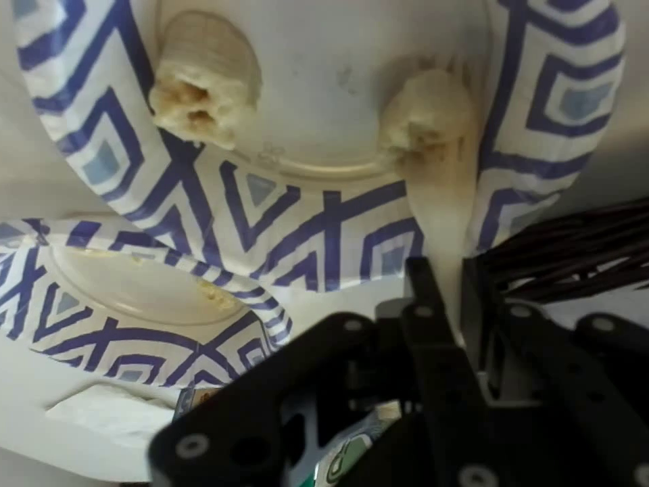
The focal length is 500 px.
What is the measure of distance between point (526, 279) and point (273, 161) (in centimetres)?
10.4

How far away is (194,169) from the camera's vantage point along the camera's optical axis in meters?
0.185

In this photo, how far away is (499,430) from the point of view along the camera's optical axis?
86 millimetres

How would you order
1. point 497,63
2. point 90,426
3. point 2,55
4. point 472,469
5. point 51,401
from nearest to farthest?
point 472,469 < point 497,63 < point 2,55 < point 51,401 < point 90,426

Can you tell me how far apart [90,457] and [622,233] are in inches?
25.02

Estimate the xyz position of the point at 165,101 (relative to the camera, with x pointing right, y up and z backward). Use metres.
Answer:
(-0.048, 0.043, -0.154)

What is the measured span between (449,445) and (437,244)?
3.91 inches

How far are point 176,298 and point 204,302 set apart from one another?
15 mm

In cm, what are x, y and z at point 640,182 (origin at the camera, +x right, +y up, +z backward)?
(12.2, 2.4, -18.5)

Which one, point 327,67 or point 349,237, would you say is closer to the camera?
point 327,67

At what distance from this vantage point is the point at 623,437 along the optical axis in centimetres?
7.4

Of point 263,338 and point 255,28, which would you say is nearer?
point 255,28

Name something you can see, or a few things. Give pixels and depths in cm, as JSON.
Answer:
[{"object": "pale plastic fork", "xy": [442, 220], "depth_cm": 16.6}, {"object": "larger banana chunk", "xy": [203, 78], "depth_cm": 14.6}, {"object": "patterned paper bowl", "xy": [321, 122], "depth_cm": 17.7}]

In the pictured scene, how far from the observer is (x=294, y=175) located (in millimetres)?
194

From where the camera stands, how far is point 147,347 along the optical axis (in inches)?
11.11

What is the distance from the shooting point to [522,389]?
0.351 ft

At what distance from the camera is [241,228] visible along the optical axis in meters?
0.192

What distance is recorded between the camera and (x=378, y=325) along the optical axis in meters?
0.128
